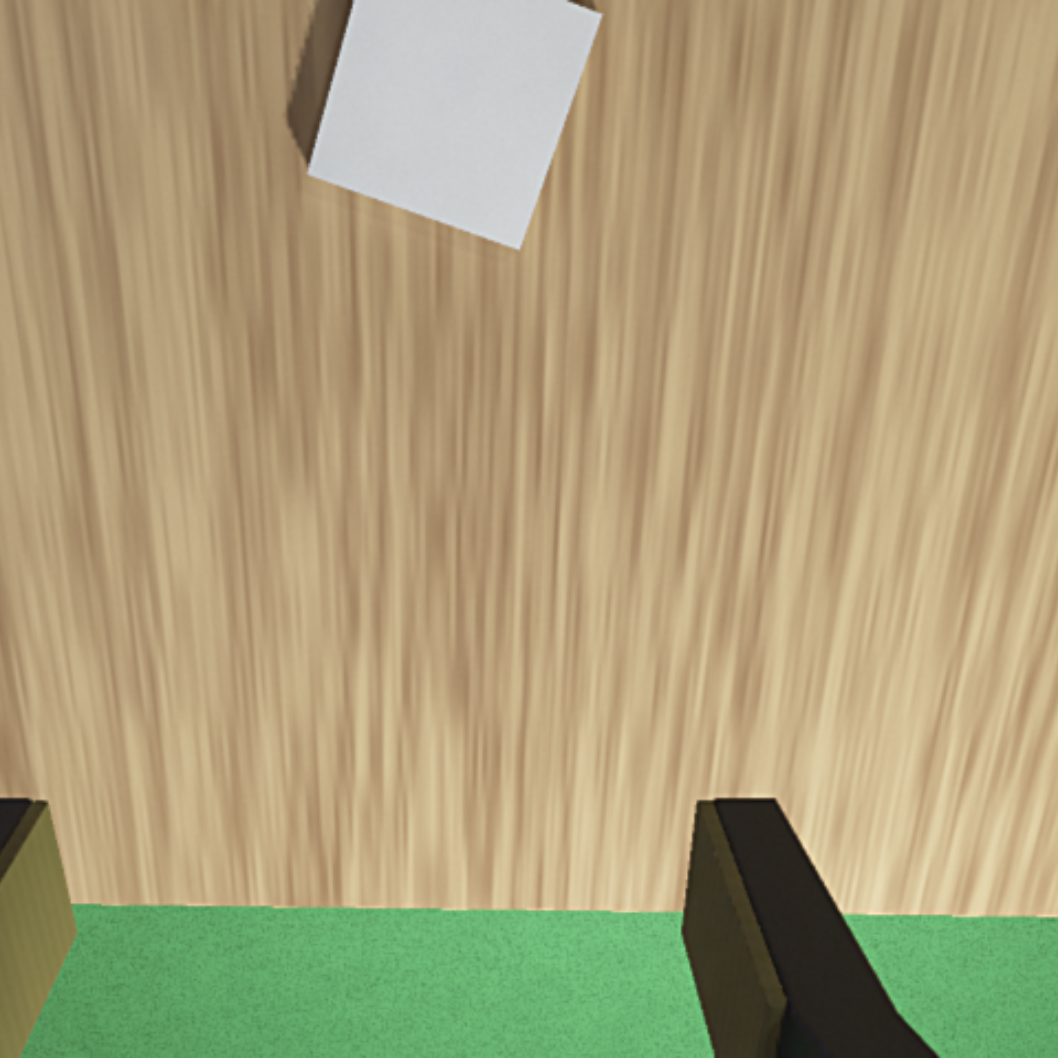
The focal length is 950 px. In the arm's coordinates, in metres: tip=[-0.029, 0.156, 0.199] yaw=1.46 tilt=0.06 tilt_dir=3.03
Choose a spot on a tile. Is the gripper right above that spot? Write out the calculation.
Tile: at (452, 106)
Where the gripper would land: (430, 408)
Error right in the image ≈ 0.008 m
Error up in the image ≈ 0.093 m
Image right, in the arm's axes = (cos(yaw), sin(yaw)) = (cos(1.46), sin(1.46)) = (0.111, 0.994)
Image up, in the arm's axes = (-sin(yaw), cos(yaw)) = (-0.994, 0.111)
Move = error right × image right + error up × image up = 0.008 × (0.111, 0.994) + 0.093 × (-0.994, 0.111) = (-0.092, 0.018) m
Goal = tip + move = (-0.029, 0.156) + (-0.092, 0.018) = (-0.121, 0.174) m
Distance to move = √((-0.092)² + 0.018²) = 0.094 m
Lined up (within 0.02 m)? 0.094 ≥ 0.02, so no
